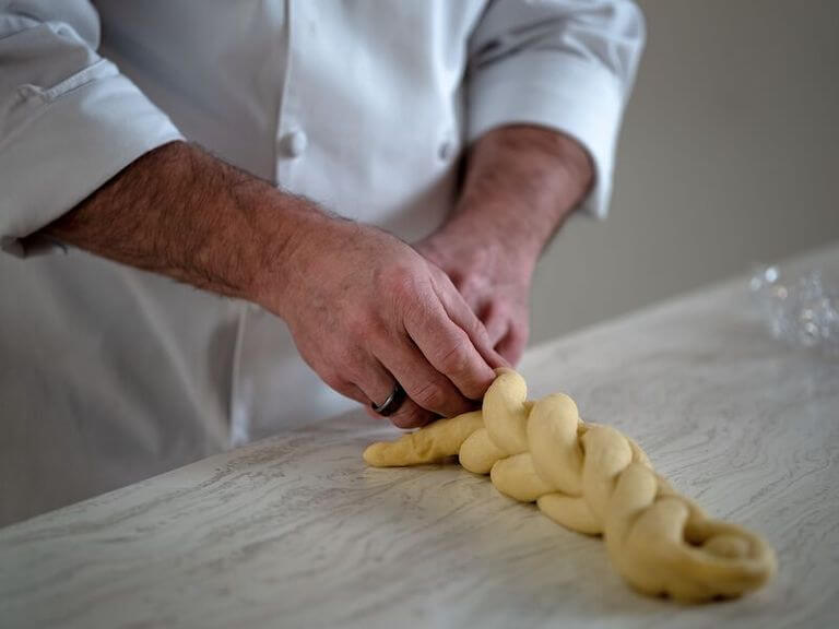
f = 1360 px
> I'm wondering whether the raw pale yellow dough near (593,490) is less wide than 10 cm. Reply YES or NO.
YES.
